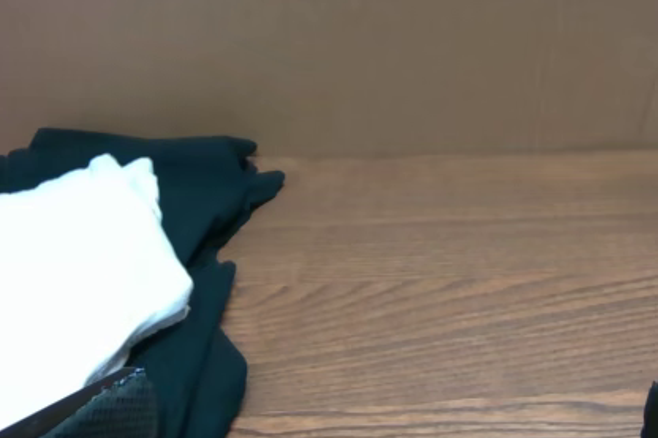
- Tell me how much farther the gripper must advance to line up with the beige shorts seen at (5, 294). No need to be exact.
- 19 centimeters.
- What's the horizontal offset of the beige shorts seen at (5, 294) from the tool tip in this view? No need to be exact.
- Left 25 centimeters.
